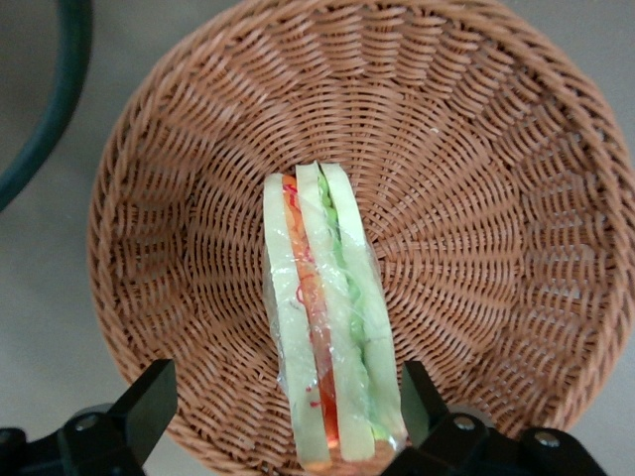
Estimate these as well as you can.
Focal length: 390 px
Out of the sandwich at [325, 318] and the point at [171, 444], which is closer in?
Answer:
sandwich at [325, 318]
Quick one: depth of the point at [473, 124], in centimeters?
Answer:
22.6
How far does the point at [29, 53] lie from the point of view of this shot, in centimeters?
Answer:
25.0
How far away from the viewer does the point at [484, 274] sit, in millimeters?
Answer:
236
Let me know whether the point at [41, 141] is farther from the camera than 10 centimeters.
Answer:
yes
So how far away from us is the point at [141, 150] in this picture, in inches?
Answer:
8.2
